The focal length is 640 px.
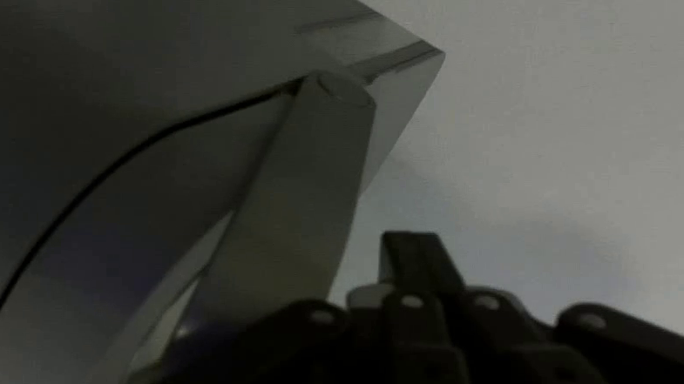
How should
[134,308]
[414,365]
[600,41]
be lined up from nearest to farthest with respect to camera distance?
[414,365] → [134,308] → [600,41]

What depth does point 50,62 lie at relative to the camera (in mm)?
170

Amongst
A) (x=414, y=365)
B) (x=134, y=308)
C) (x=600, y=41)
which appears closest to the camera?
(x=414, y=365)

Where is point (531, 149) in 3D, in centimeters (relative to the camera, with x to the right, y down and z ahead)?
(20.7, -4.7, 71.9)

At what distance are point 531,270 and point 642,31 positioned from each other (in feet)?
0.944

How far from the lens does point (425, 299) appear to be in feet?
0.427

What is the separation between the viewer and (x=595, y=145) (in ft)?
2.259

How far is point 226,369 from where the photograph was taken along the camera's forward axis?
10.2cm

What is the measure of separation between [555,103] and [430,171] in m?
0.162

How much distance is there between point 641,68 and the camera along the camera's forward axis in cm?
64.6

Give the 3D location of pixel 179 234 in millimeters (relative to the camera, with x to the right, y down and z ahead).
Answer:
(-39, 10, 150)

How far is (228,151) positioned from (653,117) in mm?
592

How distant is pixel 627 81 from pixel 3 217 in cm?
63.4

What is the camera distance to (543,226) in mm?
745

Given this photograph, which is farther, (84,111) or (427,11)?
(427,11)

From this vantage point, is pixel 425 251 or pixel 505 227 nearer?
pixel 425 251

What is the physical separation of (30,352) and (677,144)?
0.655 metres

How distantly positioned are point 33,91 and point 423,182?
652mm

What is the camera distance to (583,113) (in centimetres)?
68.3

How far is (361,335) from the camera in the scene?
0.125 meters

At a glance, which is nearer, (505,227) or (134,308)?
(134,308)

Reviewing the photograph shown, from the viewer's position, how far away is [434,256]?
155mm

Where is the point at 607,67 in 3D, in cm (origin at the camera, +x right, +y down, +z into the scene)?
(26.4, -12.4, 65.9)
